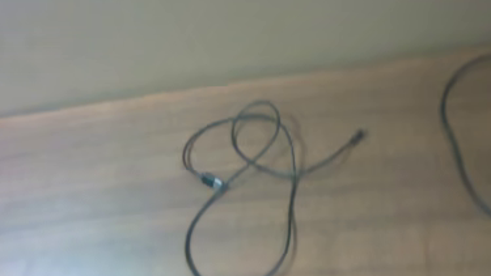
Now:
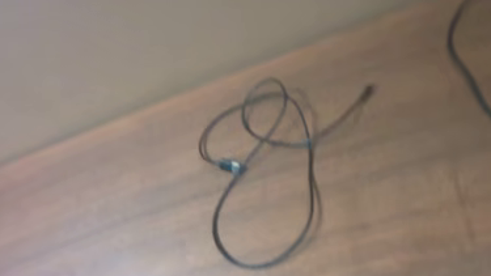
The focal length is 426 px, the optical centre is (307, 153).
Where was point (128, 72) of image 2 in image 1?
[123, 61]
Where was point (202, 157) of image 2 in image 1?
[184, 165]
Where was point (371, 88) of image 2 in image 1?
[362, 133]
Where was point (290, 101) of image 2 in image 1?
[281, 128]
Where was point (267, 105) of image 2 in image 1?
[258, 126]
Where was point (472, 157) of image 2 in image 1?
[444, 225]
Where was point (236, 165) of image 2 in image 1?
[218, 182]
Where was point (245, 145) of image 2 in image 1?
[230, 163]
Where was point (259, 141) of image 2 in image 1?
[246, 163]
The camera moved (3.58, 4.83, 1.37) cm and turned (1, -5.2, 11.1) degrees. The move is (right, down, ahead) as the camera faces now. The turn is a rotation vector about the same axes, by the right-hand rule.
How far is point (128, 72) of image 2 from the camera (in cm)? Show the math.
Same point in image 1: (123, 61)
Lens distortion: small
Corrected for the turn = (123, 61) rotated by (-1, 5.2, -11.1) degrees = (155, 104)
Shift in y = 104 - 72 = 32 px
Pixels from centre = 104 - 153 = -49 px
Depth = (focal length * move down - pixels from centre * move ahead) / shift = (426 * 4.83 - (-49) * 1.37) / 32 = (2057.58 - (-67.13)) / 32 = 2124.71 / 32 = 66.4 cm
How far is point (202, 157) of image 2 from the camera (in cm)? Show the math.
Same point in image 1: (184, 165)
Lens distortion: small
Corrected for the turn = (184, 165) rotated by (-1, 5.2, -11.1) degrees = (230, 191)
Shift in y = 191 - 157 = 34 px
Pixels from centre = 191 - 153 = 38 px
Depth = (focal length * move down - pixels from centre * move ahead) / shift = (426 * 4.83 - 38 * 1.37) / 34 = (2057.58 - 52.06) / 34 = 2005.52 / 34 = 59.0 cm
